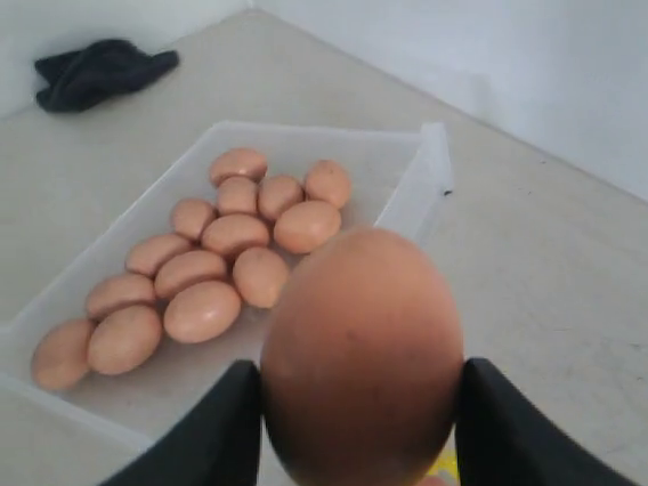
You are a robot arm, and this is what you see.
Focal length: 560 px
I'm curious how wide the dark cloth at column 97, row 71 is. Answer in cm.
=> 8.2 cm
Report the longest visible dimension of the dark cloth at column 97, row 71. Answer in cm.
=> 20.2 cm
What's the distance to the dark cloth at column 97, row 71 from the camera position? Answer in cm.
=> 77.7 cm
